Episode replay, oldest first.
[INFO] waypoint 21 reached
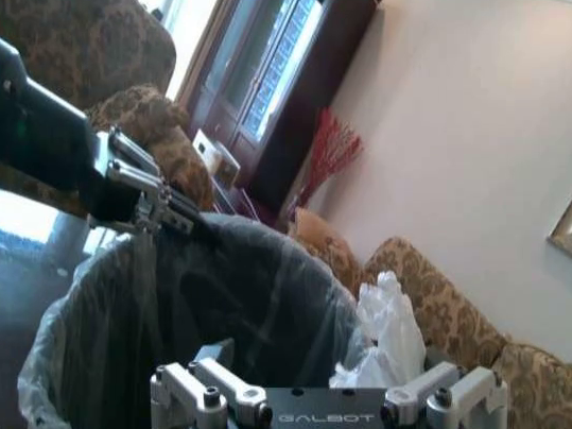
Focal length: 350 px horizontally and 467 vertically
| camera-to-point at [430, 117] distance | 2.37 metres |
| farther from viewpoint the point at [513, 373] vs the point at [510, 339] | the point at [510, 339] |
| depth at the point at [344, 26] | 2.81 metres |
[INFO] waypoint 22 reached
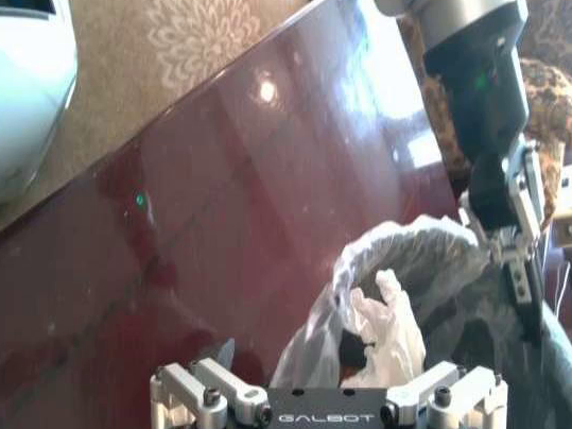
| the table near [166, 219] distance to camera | 0.45 metres |
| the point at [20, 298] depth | 0.34 metres |
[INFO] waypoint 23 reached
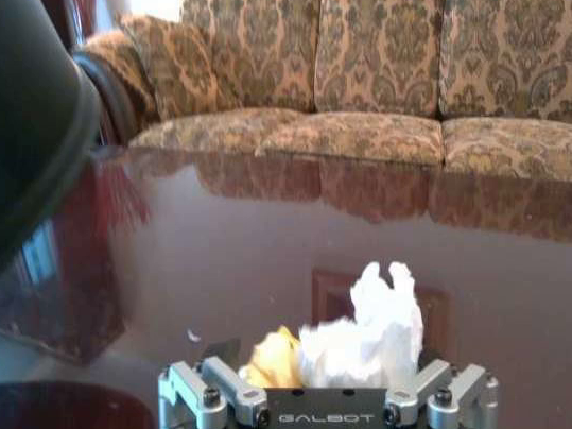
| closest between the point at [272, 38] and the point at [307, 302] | the point at [307, 302] |
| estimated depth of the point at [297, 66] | 1.62 metres |
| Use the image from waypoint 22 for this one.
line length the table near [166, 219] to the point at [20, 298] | 0.16 metres |
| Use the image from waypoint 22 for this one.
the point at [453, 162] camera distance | 1.42 metres |
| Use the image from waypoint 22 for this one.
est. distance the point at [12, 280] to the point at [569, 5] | 2.03 metres |
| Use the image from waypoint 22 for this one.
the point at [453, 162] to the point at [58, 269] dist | 1.43 metres |
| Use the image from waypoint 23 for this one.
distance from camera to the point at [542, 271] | 0.34 metres |
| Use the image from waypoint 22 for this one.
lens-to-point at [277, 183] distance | 0.58 metres |
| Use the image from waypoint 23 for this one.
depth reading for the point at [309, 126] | 1.18 metres |
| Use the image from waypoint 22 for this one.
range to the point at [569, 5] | 1.49 metres |
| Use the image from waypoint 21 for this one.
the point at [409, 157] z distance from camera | 2.41 metres |
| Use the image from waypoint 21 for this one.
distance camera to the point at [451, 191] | 2.15 metres |
